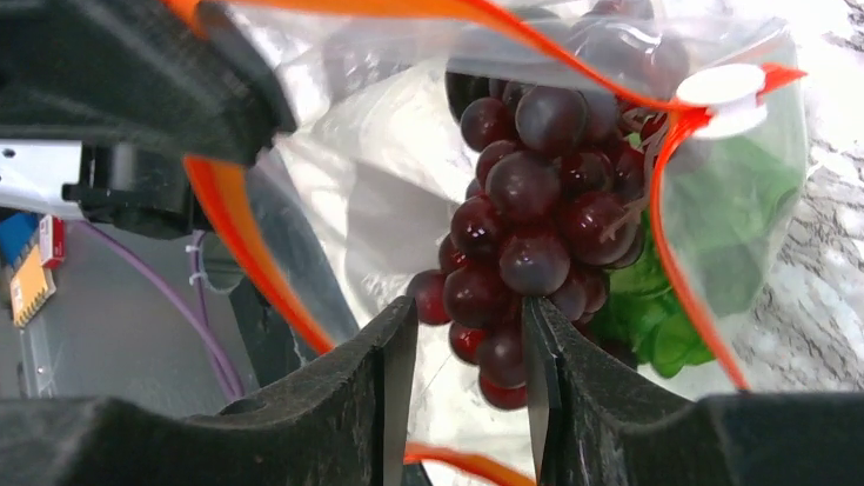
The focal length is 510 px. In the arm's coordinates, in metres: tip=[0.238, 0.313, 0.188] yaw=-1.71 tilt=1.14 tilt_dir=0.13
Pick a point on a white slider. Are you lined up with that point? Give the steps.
White slider: at (730, 110)
Where the gripper would land, going straight down: (470, 305)
Error right in the image ≈ 0.074 m
Error up in the image ≈ 0.045 m
Image right, in the arm's axes = (cos(yaw), sin(yaw)) = (cos(-1.71), sin(-1.71)) = (-0.139, -0.990)
Image up, in the arm's axes = (-sin(yaw), cos(yaw)) = (0.990, -0.139)
Move = error right × image right + error up × image up = 0.074 × (-0.139, -0.990) + 0.045 × (0.990, -0.139) = (0.034, -0.080) m
Goal = tip + move = (0.238, 0.313) + (0.034, -0.080) = (0.272, 0.233) m
Length of the move = √(0.034² + (-0.080)²) = 0.087 m
Lined up (within 0.02 m)? 0.087 ≥ 0.02, so no
